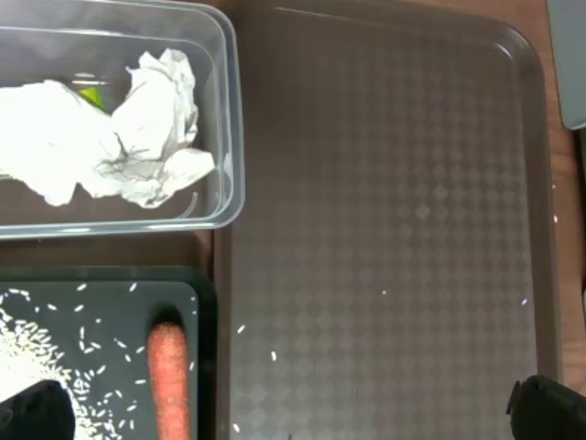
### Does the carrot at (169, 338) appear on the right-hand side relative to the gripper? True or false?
False.

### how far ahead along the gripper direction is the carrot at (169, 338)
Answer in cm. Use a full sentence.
The fingertips would draw even with the carrot at (169, 338) after a forward move of 18.7 centimeters.

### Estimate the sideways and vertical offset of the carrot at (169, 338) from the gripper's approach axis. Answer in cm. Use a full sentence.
The sideways and vertical offset from the gripper's axis to the carrot at (169, 338) is 7.9 centimeters to the left and 13.2 centimeters down.

